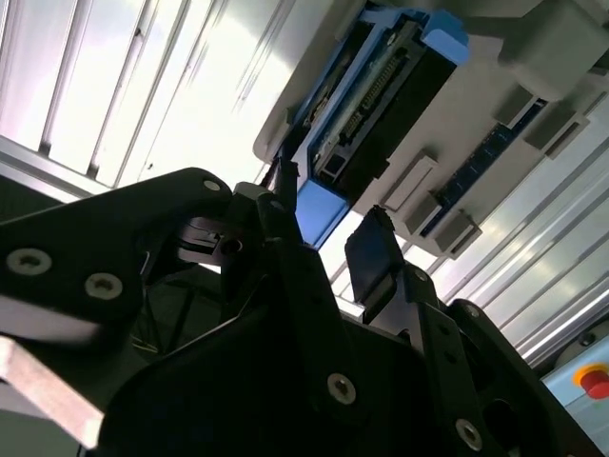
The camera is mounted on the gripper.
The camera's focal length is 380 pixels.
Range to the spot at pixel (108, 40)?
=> 27.1 cm
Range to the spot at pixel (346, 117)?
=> 15.1 cm
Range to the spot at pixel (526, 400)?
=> 9.0 cm
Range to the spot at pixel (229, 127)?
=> 30.4 cm
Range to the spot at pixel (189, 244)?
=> 10.2 cm
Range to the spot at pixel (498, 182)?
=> 32.3 cm
